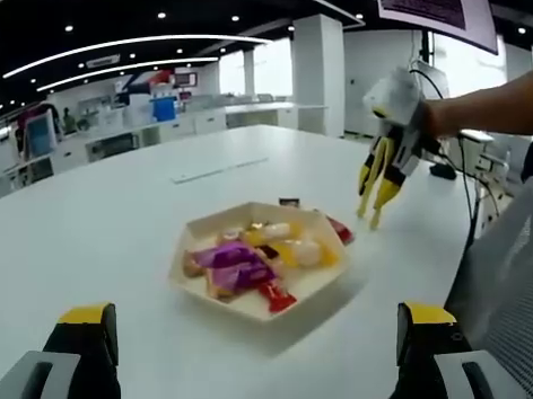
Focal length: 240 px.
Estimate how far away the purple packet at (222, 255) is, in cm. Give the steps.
Real size ≈ 6.8 cm
Edge pixels: (196, 262), (251, 249)
Size in the image = sqrt((251 - 196)^2 + (262 - 249)^2) = 57 px
Distance from the camera = focal length * real size / size in the image = 240 * 6.8 / 57 = 28.6 cm
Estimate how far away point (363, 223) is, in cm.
36.4
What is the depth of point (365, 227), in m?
0.356
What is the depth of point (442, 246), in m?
0.286
